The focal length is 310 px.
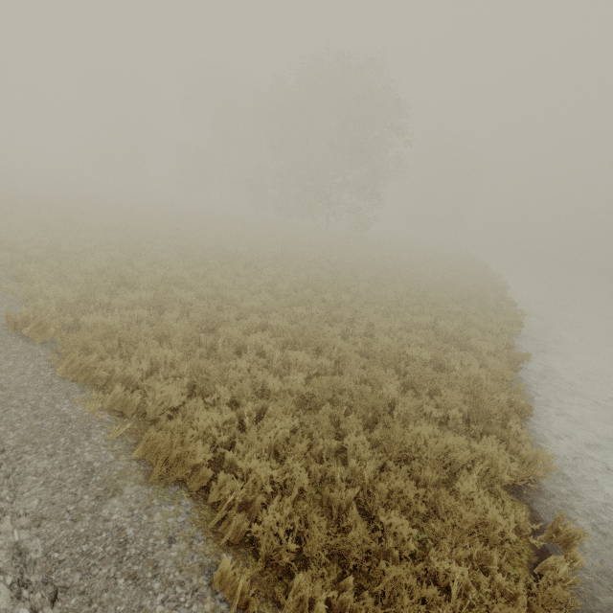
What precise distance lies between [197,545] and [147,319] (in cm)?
610

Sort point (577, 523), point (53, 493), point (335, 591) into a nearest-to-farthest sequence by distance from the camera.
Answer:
point (335, 591)
point (53, 493)
point (577, 523)

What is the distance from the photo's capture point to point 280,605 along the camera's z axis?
9.66ft

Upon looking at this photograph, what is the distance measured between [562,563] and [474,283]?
58.3 ft

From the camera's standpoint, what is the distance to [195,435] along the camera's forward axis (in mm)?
4254

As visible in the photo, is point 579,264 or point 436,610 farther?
point 579,264

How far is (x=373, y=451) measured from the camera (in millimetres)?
4855

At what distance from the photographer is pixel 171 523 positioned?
10.5 feet

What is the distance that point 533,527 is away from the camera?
4.38 metres

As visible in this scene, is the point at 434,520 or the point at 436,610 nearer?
the point at 436,610

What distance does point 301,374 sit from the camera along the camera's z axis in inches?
245

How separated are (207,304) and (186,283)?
1.57 m

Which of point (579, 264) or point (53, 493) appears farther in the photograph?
point (579, 264)

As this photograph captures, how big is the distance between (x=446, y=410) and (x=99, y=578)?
6074mm

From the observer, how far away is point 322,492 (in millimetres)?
4199

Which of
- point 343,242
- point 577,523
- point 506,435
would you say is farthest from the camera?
point 343,242

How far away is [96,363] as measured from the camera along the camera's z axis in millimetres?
5336
